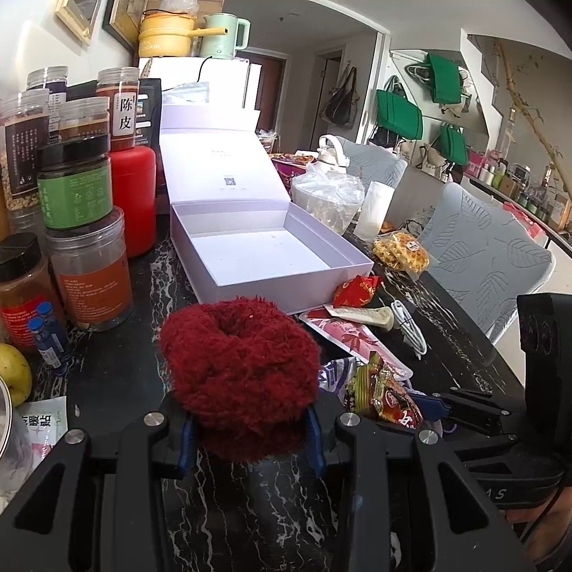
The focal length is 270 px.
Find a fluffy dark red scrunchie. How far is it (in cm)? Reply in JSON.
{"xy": [243, 364], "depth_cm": 8.2}
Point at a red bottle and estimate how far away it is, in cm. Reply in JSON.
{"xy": [133, 167], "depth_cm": 29.1}
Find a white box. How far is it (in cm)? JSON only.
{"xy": [241, 239], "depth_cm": 44.5}
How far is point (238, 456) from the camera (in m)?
0.09
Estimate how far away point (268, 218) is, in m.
0.48
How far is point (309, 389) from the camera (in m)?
0.09
